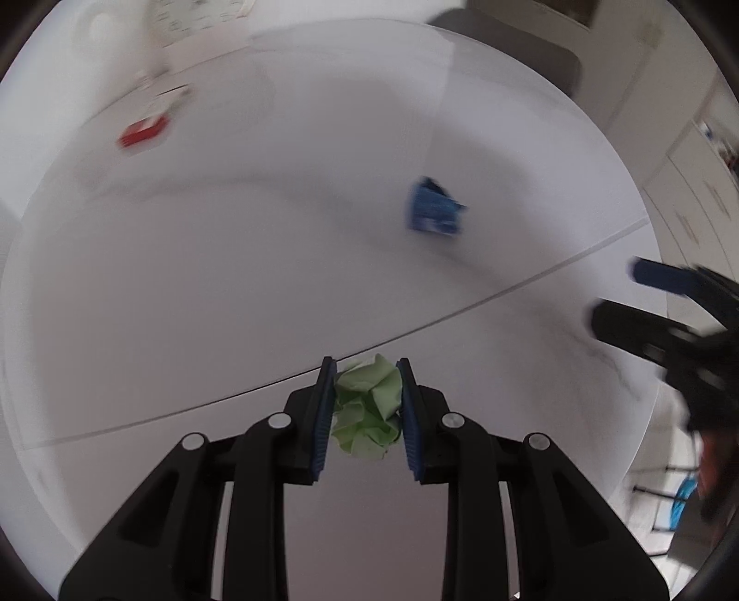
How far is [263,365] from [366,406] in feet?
0.320

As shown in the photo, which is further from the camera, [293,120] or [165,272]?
[293,120]

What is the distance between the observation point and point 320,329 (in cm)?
18.0

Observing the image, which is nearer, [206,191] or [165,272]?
[165,272]

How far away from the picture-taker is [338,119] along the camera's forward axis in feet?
0.861

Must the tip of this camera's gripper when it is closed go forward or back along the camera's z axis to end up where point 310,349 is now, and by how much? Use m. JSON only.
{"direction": "forward", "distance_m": 0.045}

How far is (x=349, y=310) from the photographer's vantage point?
0.186 metres

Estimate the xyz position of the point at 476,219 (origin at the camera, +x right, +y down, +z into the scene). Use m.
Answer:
(0.094, -0.069, 0.217)

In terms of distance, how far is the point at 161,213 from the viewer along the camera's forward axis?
214 millimetres

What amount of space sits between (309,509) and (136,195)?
0.342 meters

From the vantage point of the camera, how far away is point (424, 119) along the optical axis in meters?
0.268

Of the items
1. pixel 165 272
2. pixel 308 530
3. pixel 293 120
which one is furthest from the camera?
pixel 293 120

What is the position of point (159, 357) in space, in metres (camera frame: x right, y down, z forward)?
(-0.152, 0.040, 0.168)

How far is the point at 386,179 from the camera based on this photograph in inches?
9.02

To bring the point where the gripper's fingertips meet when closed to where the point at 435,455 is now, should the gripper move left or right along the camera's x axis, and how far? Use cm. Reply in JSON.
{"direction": "right", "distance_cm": 2.0}

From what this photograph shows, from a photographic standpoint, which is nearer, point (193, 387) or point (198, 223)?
point (193, 387)

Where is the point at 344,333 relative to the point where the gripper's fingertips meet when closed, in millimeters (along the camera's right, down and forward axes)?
(-12, -15, 49)

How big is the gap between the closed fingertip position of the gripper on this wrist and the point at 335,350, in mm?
49

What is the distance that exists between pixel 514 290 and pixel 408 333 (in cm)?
9.1

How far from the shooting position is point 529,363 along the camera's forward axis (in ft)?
0.575

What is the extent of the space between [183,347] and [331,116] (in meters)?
0.271

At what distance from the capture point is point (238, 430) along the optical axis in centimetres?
15.5

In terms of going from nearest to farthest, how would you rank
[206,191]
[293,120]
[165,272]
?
1. [165,272]
2. [206,191]
3. [293,120]

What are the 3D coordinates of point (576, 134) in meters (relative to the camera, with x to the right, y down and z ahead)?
(0.343, -0.273, 0.302)

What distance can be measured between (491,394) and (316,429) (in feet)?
0.446

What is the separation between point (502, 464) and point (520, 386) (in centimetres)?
12.9

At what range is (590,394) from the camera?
0.166m
